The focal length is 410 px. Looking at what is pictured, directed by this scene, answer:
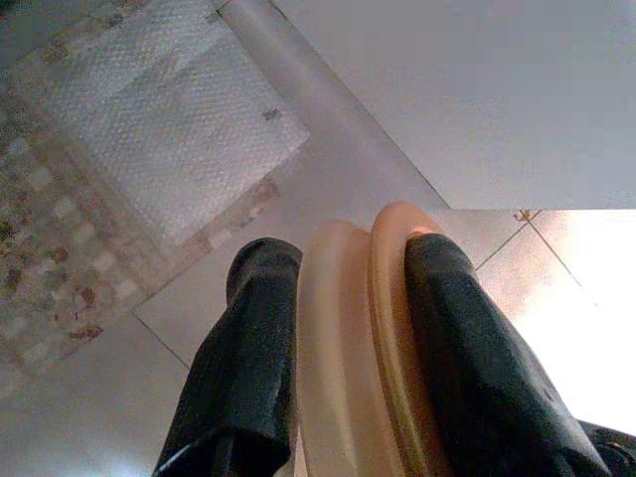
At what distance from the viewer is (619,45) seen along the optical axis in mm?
225

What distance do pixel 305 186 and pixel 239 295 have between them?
57.3 centimetres

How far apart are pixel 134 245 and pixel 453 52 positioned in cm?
51.9

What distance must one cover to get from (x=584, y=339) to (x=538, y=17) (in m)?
0.66

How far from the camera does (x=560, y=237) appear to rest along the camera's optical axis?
27.64 inches

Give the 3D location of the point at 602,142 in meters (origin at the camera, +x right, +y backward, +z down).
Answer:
(0.205, -0.290, -0.072)

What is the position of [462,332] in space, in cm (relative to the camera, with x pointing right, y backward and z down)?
(2.1, -6.0, 1.4)

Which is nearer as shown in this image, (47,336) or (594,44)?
(594,44)

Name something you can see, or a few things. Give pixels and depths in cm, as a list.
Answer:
- smooth translucent orange plastic lid (368, 348): 6.7 cm

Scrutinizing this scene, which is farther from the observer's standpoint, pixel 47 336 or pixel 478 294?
pixel 47 336

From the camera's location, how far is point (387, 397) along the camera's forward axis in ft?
0.20

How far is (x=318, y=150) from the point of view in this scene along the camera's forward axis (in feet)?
2.07

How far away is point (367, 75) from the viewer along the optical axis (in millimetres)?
537

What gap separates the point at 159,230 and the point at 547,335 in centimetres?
68.4

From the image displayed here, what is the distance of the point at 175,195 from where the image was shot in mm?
616

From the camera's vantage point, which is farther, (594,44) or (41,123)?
(41,123)

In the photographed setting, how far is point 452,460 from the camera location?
0.185 feet

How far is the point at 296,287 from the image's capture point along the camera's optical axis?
7.4 cm
